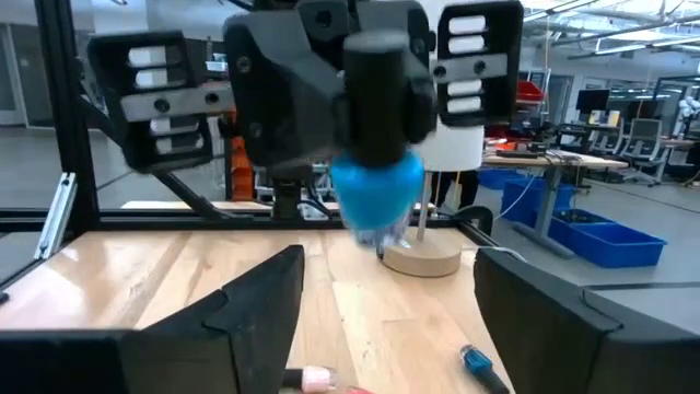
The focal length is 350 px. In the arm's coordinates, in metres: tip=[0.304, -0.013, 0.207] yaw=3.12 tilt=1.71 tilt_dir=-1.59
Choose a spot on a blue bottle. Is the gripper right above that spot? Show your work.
Blue bottle: at (375, 187)
Going straight down, the gripper lands at: (386, 258)
Gap right in the picture ≈ -0.005 m
Gap up in the picture ≈ -0.012 m, after correcting for the viewing angle (in raw pixels, the point is above the landing spot)
Picture right, in the arm's axes = (cos(yaw), sin(yaw)) = (cos(3.12), sin(3.12)) = (-1.000, 0.022)
Picture up, in the arm's axes = (-sin(yaw), cos(yaw)) = (-0.022, -1.000)
Move = gap right × picture right + gap up × picture up = -0.005 × (-1.000, 0.022) + (-0.012) × (-0.022, -1.000) = (0.005, 0.012) m
Target = tip + move = (0.304, -0.013) + (0.005, 0.012) = (0.309, -0.001) m
Distance to move = √(0.005² + 0.012²) = 0.013 m
Lined up (within 0.02 m)? 0.013 < 0.02, so yes
